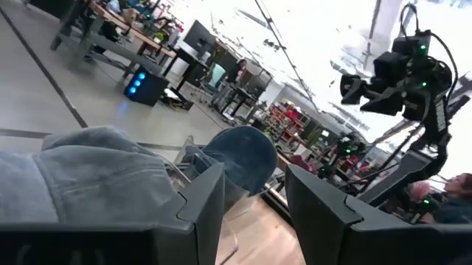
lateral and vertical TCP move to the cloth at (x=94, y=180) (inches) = 4.6 left and 1.4 down
